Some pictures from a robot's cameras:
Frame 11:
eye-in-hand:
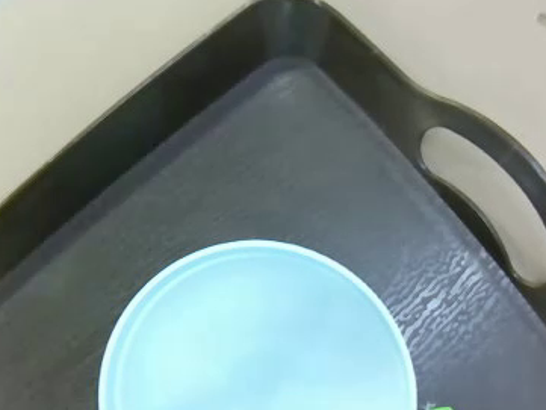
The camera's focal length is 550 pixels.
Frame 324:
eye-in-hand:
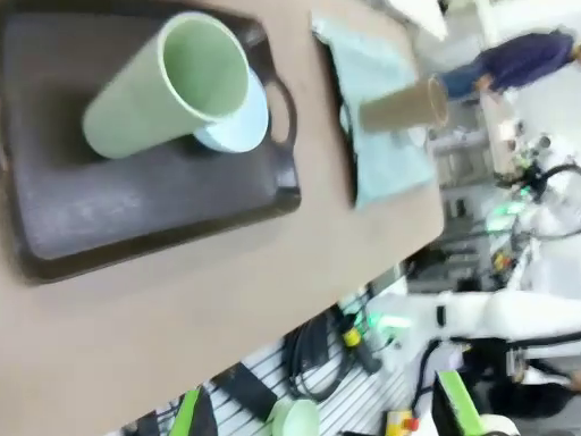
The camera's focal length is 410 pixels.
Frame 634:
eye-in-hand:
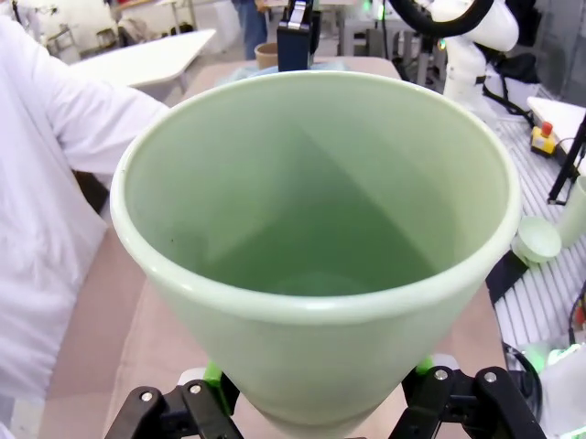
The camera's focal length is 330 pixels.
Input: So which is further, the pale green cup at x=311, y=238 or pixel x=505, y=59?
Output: Pixel x=505, y=59 lies farther out.
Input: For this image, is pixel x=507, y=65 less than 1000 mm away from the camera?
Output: no
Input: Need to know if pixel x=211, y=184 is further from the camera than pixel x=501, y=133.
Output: no
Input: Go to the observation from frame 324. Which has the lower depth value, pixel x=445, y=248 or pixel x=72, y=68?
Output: Pixel x=72, y=68 sits closer.
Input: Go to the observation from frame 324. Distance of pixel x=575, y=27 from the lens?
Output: 3105 mm from the camera.
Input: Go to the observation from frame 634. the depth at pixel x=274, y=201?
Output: Roughly 129 mm.
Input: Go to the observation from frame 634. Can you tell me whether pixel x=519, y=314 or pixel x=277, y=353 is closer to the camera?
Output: Pixel x=277, y=353, by the look of it.
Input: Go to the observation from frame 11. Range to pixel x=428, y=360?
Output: Estimated at 225 mm.
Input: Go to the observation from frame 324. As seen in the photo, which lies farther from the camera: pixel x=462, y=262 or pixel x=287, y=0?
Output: Pixel x=462, y=262 is the farther one.
